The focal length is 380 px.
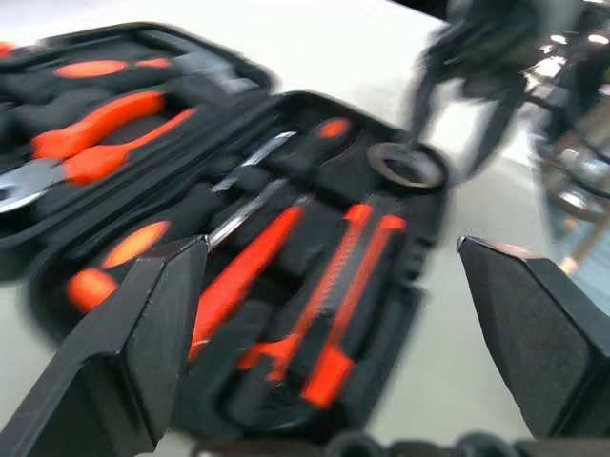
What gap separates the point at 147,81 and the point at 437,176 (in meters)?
0.221

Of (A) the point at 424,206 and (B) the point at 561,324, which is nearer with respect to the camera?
(B) the point at 561,324

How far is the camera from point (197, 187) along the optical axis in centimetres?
20.5

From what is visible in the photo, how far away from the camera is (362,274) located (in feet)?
0.635

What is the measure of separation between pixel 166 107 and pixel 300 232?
0.137 m

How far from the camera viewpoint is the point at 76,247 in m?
0.162

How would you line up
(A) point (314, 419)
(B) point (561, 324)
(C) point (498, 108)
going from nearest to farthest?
(B) point (561, 324), (A) point (314, 419), (C) point (498, 108)

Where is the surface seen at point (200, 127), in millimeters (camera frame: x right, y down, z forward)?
(-65, -64, 233)

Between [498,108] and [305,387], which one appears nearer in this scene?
[305,387]

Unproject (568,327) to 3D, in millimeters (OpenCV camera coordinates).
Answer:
(45, 17, 63)

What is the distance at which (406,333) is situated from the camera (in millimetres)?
184

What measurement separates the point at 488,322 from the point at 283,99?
0.237 metres

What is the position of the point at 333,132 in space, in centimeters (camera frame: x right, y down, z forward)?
(2.1, -7.0, 27.4)

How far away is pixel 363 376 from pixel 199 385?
2.71 inches

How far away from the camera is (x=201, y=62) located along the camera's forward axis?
0.311 m

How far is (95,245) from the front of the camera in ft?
0.540

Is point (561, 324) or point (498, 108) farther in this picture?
point (498, 108)

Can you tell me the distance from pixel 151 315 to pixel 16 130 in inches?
7.97

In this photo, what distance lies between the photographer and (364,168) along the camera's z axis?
0.263m

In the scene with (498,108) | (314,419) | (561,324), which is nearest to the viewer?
(561,324)

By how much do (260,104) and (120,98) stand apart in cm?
9.2

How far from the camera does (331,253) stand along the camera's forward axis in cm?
20.0

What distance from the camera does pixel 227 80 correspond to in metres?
0.303
